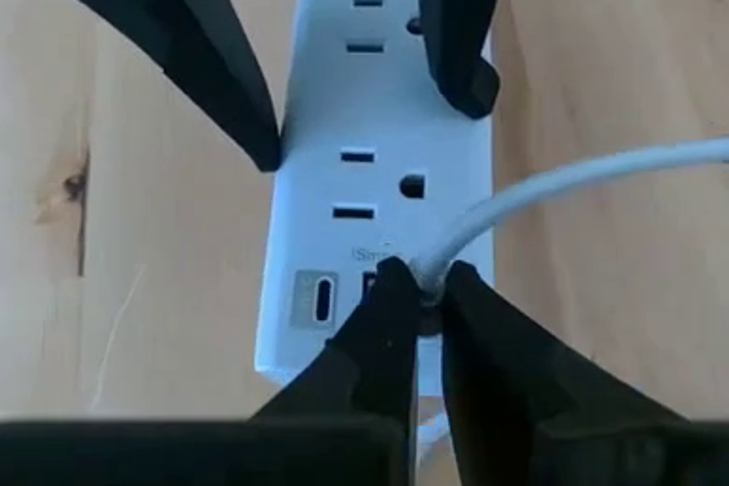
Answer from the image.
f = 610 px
The planar move that aligns the end effector with the USB plug at (430,279) is 1 millimeter to the left and 7 millimeters up.
The distance from the camera to the USB plug at (430,279) is 98 millimeters.
